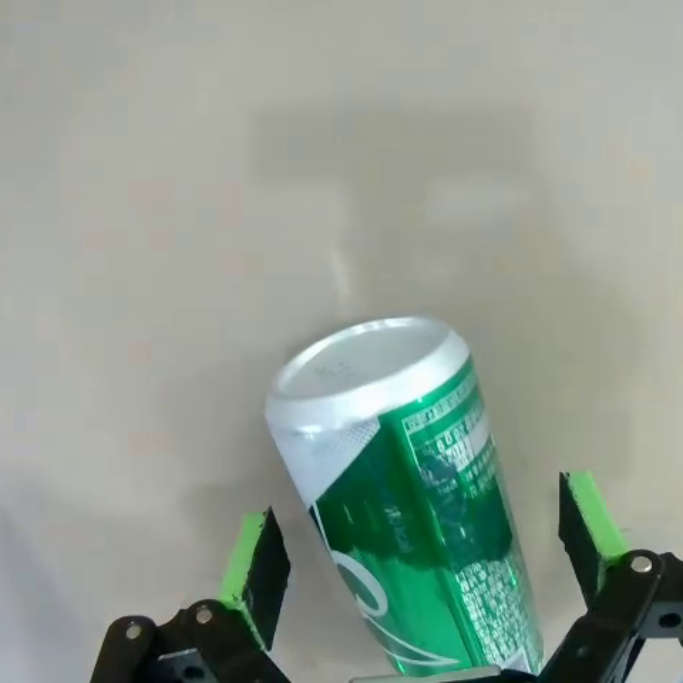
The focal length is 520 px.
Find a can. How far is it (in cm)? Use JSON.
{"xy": [374, 413], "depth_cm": 11.0}
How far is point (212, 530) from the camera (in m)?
0.15
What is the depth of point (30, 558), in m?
0.14
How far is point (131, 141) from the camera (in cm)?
11.8
